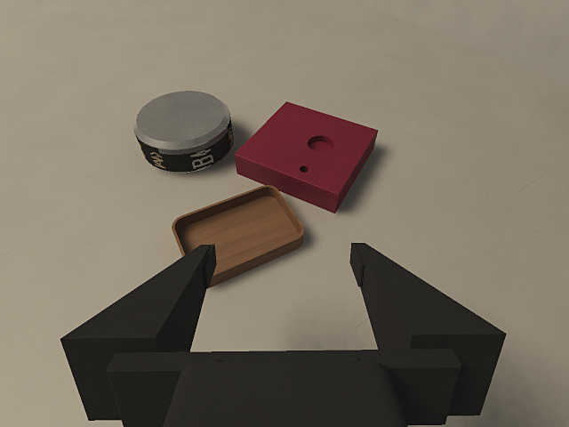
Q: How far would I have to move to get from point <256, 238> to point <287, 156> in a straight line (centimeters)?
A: 7.6
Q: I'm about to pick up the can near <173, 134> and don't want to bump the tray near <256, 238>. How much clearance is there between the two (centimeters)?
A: 5.0
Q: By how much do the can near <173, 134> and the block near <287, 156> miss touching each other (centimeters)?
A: 1.9
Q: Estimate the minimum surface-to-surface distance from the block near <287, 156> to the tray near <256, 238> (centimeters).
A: 0.8
